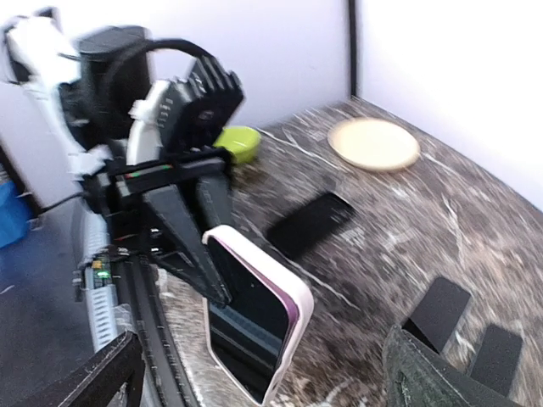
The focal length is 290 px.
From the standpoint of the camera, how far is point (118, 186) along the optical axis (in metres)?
0.162

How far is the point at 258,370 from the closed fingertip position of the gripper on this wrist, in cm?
9.5

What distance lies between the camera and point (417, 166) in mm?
559

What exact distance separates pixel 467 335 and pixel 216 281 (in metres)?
0.354

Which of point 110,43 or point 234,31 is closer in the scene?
point 110,43

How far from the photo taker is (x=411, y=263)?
397mm

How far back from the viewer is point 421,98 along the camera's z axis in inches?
26.28

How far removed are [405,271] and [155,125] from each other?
0.387m

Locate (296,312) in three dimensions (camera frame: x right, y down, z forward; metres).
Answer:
(0.015, 0.050, 0.128)

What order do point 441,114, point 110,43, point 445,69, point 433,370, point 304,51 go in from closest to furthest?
point 433,370 → point 110,43 → point 445,69 → point 441,114 → point 304,51

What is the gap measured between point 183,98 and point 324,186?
454mm

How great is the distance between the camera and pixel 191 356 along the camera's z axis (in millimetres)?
341

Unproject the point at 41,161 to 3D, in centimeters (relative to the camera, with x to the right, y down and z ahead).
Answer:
(-54.8, -10.5, 56.7)

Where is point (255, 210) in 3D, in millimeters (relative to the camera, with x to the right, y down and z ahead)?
(-14, 12, 528)

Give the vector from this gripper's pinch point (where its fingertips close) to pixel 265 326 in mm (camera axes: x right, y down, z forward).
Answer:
(0, 13, 52)

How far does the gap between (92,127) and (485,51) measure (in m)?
0.712

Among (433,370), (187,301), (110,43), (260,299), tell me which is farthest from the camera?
(187,301)

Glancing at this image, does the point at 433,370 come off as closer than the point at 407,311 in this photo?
Yes

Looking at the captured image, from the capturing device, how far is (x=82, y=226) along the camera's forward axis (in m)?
0.556

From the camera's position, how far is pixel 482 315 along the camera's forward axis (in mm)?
309

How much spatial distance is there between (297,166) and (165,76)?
37.2cm

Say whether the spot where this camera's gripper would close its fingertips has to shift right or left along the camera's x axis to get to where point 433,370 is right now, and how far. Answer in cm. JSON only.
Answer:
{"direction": "right", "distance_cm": 4.9}

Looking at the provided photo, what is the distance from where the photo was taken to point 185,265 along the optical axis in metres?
0.178

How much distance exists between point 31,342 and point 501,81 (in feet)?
3.399

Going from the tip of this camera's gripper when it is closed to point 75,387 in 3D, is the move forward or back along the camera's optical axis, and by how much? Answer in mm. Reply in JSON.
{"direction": "back", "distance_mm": 38}

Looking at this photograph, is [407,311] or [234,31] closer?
[407,311]

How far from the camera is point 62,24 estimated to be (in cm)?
42.5
